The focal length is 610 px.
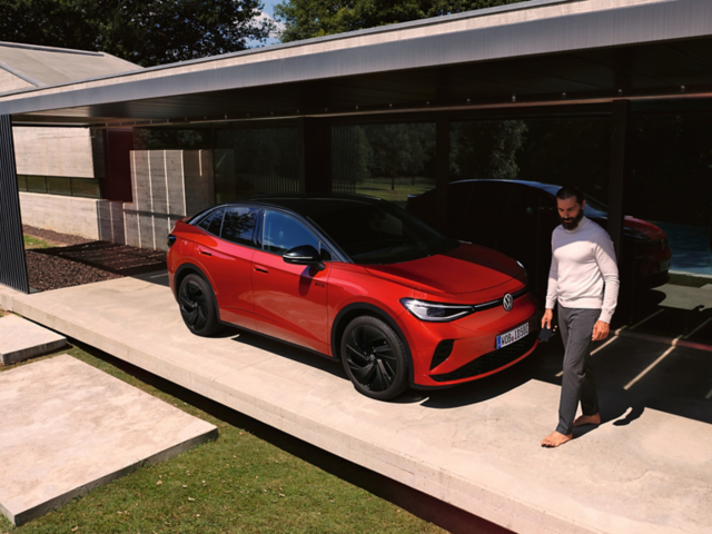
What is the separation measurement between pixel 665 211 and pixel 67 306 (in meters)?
7.84

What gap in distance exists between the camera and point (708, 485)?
3.73 meters

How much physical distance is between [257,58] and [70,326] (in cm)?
424

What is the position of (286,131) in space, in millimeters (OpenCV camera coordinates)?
(-1227, -2402, 10928)

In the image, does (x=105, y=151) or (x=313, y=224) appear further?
(x=105, y=151)

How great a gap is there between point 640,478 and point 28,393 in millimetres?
5743

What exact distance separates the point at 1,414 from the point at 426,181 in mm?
5806

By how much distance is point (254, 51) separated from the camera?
247 inches

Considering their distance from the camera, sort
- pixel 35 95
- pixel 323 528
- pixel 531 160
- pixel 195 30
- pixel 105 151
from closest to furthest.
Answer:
pixel 323 528 < pixel 531 160 < pixel 35 95 < pixel 105 151 < pixel 195 30

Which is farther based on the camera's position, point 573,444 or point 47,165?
point 47,165

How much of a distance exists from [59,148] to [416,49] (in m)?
15.7

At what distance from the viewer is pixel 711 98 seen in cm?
580

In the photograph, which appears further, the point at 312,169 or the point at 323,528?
the point at 312,169

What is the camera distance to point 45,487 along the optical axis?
14.9 ft

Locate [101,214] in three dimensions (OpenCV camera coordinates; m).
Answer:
(-6.47, -1.35, 15.97)

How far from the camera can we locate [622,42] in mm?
3400

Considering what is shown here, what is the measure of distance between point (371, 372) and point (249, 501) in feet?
4.56

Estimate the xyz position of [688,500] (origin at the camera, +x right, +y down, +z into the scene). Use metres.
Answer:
(2.00, 1.41, 3.57)

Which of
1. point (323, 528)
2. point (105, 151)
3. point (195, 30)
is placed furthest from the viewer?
point (195, 30)

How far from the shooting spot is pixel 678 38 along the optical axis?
318 centimetres

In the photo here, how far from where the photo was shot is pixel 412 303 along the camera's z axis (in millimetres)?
4830

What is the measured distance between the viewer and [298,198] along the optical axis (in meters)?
6.60

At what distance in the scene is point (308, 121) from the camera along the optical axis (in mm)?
10097
